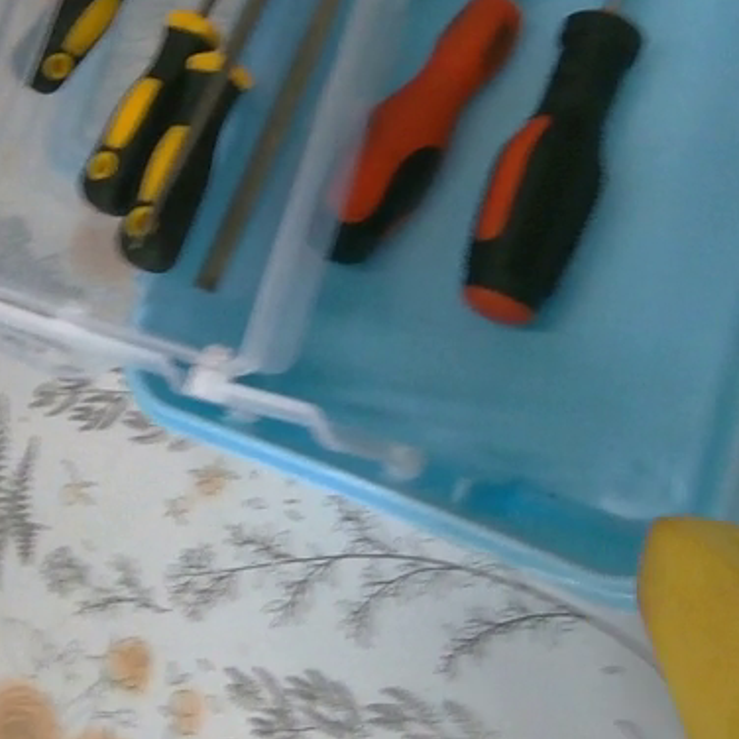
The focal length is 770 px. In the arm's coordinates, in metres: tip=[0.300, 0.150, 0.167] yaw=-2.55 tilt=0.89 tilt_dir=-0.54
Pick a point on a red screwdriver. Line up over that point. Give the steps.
Red screwdriver: pixel (423, 122)
Spot straight below the gripper: (469, 548)
Gap right in the image: about -0.012 m
Gap up in the image: about 0.126 m
Image right, in the arm's axes = (cos(yaw), sin(yaw)) = (cos(-2.55), sin(-2.55)) = (-0.830, -0.558)
Image up, in the arm's axes = (-sin(yaw), cos(yaw)) = (0.558, -0.830)
Move = gap right * image right + gap up * image up = -0.012 * (-0.830, -0.558) + 0.126 * (0.558, -0.830) = (0.080, -0.098) m
Goal = tip + move = (0.300, 0.150) + (0.080, -0.098) = (0.380, 0.052) m
Length of the move = sqrt(0.080^2 + (-0.098)^2) = 0.127 m
Lined up already (within 0.02 m)? 0.127 >= 0.02, so no
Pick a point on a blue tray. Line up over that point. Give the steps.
Blue tray: pixel (669, 309)
Spot straight below the gripper: (469, 548)
Gap right in the image: about 0.047 m
Gap up in the image: about 0.063 m
Image right, in the arm's axes = (cos(yaw), sin(yaw)) = (cos(-2.55), sin(-2.55)) = (-0.830, -0.558)
Image up, in the arm's axes = (-sin(yaw), cos(yaw)) = (0.558, -0.830)
Move = gap right * image right + gap up * image up = 0.047 * (-0.830, -0.558) + 0.063 * (0.558, -0.830) = (-0.004, -0.079) m
Goal = tip + move = (0.300, 0.150) + (-0.004, -0.079) = (0.296, 0.071) m
Length of the move = sqrt((-0.004)^2 + (-0.079)^2) = 0.079 m
Lined up already (within 0.02 m)? 0.079 >= 0.02, so no
